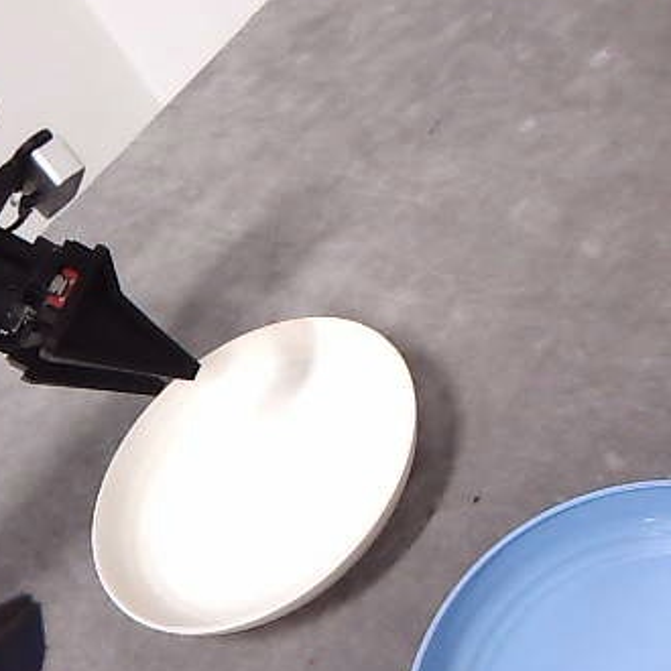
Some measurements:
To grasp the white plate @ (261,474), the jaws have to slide left.
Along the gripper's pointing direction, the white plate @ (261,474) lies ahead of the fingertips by 0.35 m.
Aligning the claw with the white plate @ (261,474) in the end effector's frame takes 0.06 m to the left and 0.15 m down.
